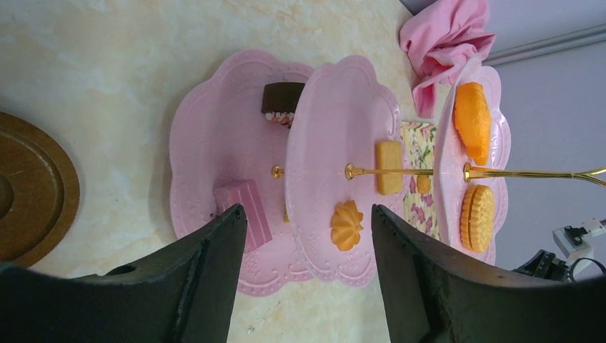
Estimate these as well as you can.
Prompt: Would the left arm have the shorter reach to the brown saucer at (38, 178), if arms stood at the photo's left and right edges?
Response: yes

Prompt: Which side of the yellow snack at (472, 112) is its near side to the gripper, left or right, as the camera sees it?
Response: left

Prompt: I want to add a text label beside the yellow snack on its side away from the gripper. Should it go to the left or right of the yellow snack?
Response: right

